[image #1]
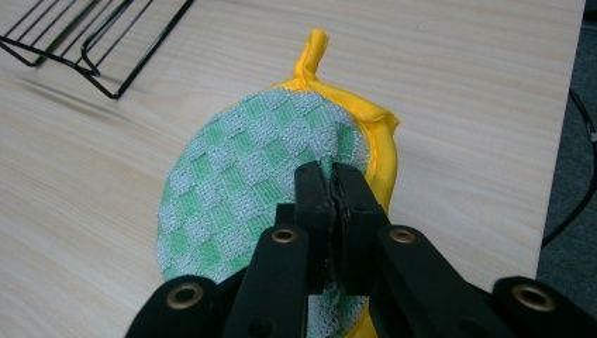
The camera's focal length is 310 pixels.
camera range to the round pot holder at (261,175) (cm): 12.5
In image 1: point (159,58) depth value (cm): 27.4
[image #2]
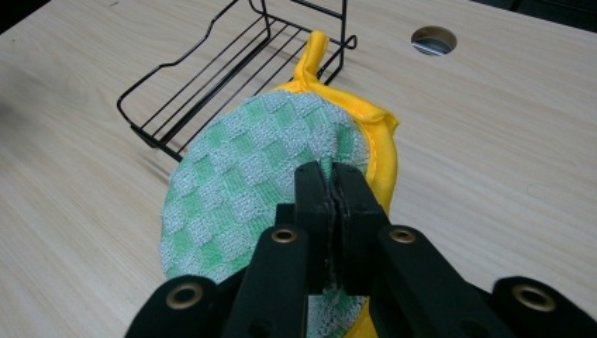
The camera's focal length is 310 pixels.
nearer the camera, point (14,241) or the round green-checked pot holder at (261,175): round green-checked pot holder at (261,175)
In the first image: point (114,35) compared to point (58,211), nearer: point (58,211)
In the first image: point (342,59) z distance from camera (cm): 24.3
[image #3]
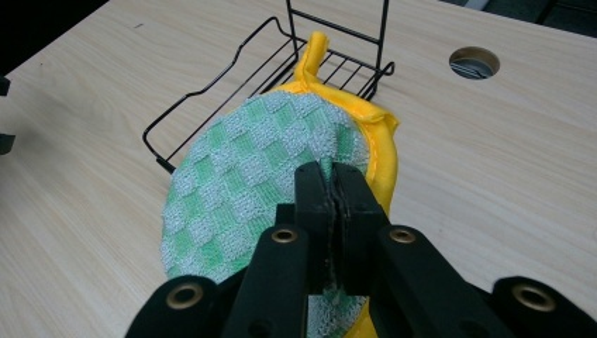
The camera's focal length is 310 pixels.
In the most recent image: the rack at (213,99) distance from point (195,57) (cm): 8.7
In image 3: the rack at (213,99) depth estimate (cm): 35.6
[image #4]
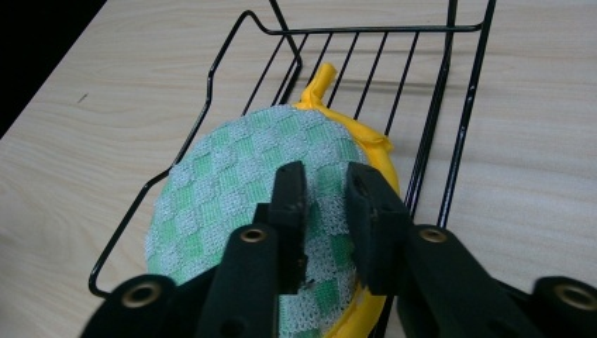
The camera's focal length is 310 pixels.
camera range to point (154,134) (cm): 26.9
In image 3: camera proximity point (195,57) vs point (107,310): point (107,310)
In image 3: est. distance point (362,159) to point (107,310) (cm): 25.8
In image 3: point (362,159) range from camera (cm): 13.0
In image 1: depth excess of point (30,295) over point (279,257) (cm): 14.0
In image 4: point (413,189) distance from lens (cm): 16.4
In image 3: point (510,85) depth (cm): 30.2
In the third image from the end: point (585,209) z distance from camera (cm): 24.0
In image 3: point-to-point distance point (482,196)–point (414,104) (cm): 10.9
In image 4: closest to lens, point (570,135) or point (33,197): point (570,135)
